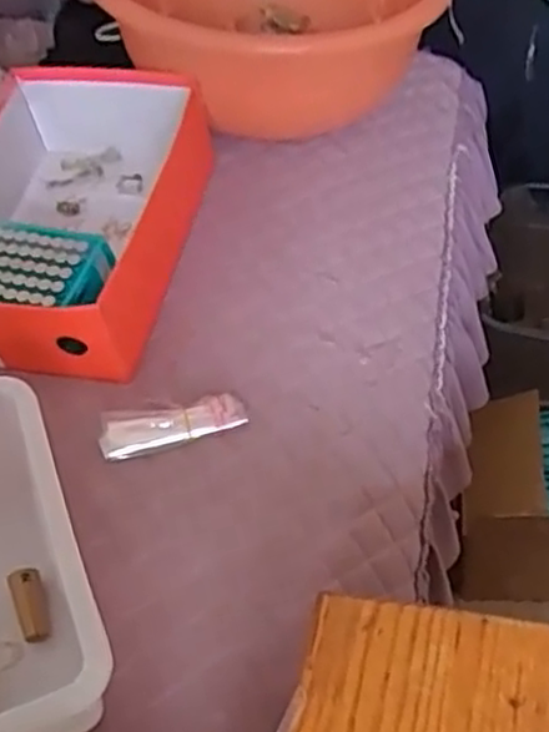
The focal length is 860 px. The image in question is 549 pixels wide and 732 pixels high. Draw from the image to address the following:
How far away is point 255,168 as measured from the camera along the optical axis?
88.0cm

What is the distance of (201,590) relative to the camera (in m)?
0.61

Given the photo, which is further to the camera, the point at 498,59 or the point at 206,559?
the point at 498,59

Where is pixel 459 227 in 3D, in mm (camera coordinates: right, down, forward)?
(190, -140, 880)

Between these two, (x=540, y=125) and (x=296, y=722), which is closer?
(x=296, y=722)

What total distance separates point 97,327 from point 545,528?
0.49 metres

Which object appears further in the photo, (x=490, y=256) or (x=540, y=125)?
(x=540, y=125)

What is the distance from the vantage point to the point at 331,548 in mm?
628

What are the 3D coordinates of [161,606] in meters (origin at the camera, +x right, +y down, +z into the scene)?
(-0.080, 0.171, 0.601)

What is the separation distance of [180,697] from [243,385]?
0.816ft

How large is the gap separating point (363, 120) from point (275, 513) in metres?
0.47

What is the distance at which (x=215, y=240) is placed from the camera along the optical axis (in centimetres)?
81.3

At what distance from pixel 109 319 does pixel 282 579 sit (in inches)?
9.75

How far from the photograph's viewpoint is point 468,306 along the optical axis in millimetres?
844

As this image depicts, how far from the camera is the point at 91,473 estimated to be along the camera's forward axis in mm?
667

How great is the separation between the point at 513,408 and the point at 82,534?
56.6 cm

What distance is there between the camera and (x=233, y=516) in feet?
2.10

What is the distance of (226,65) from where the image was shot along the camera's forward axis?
786 mm

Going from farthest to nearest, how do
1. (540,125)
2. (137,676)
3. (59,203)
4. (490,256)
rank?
(540,125)
(490,256)
(59,203)
(137,676)

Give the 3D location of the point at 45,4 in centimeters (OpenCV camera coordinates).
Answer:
(-30.3, -47.7, 119.6)

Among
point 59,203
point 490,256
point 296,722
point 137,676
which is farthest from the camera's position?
point 490,256

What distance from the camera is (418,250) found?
0.82 meters

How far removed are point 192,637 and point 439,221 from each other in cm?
47.6
